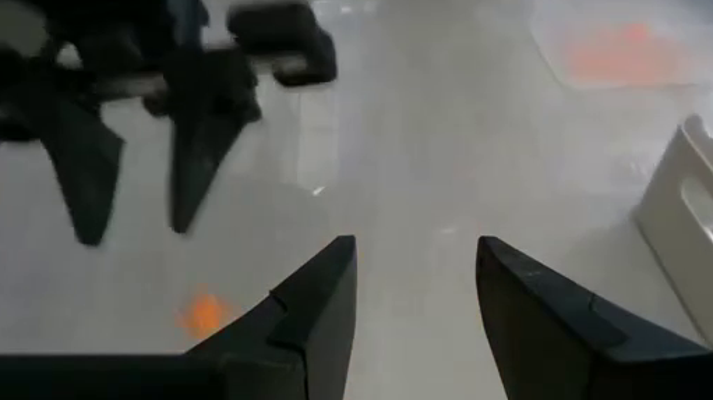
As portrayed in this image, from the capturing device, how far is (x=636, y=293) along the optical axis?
0.921 ft

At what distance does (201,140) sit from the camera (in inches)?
8.56

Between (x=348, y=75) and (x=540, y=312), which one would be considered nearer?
(x=540, y=312)

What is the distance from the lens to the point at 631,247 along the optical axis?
0.302 metres

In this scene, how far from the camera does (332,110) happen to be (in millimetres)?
394

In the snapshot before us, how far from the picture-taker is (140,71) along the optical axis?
22.7cm

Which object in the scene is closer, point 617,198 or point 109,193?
point 109,193

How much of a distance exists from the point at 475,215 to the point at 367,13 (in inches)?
11.52

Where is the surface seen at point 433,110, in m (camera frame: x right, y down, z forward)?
(0.068, -0.078, 0.393)

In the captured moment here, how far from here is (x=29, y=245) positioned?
309mm

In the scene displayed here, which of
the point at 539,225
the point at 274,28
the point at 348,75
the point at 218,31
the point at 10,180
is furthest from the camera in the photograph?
the point at 218,31

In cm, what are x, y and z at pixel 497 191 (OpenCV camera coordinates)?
(10.6, -0.6, 33.5)

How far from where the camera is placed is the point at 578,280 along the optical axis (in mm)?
288

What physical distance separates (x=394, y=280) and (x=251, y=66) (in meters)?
0.154

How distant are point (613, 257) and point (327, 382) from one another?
28.7 centimetres

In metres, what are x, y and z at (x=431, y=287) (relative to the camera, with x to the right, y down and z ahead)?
(0.048, 0.055, 0.287)

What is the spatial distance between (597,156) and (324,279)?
13.59 inches

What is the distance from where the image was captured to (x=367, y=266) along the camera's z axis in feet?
0.973

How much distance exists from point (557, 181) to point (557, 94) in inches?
4.46

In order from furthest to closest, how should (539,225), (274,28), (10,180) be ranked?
(10,180) → (539,225) → (274,28)

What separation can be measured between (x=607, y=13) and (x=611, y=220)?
11.28 inches

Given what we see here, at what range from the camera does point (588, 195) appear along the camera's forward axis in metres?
0.332
